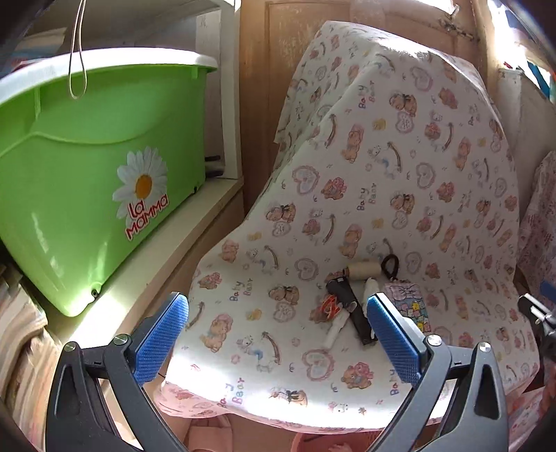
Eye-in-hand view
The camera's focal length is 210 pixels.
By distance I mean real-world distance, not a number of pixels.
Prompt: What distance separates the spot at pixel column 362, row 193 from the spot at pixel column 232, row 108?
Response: Around 30.9cm.

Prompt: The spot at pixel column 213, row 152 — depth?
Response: Around 44.9cm.

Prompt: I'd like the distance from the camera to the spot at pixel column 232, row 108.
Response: Around 37.7cm.

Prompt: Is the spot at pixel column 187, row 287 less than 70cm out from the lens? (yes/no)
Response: Yes.

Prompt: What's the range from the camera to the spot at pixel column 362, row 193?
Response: Around 25.7cm.

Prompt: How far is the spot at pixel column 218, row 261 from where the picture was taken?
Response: Around 29.2cm.

